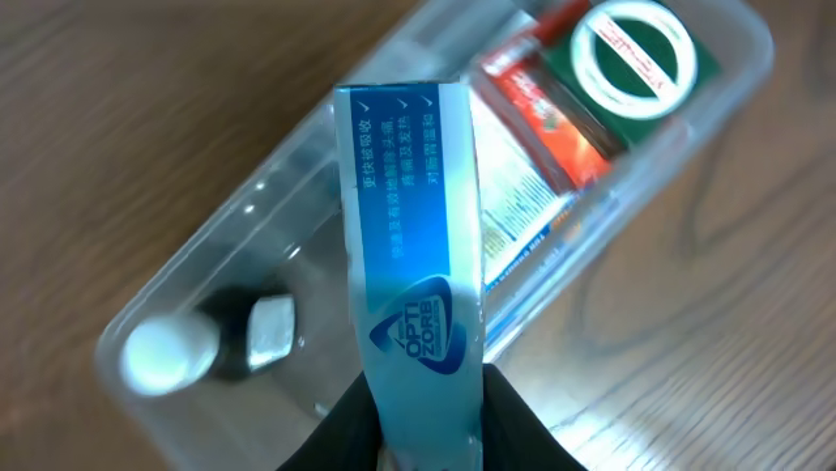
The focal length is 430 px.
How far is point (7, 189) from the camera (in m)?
0.305
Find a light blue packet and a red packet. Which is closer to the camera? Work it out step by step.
Light blue packet: pixel (412, 249), depth ≈ 6.9 cm
Red packet: pixel (542, 111), depth ≈ 22.4 cm
Compare the depths: 6.9 < 22.4
Closer to the camera: light blue packet
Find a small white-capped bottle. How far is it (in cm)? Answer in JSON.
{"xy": [170, 353], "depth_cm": 16.8}
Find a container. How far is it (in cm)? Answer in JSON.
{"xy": [196, 249], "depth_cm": 20.1}
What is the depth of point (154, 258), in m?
0.294
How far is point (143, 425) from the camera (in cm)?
28.5
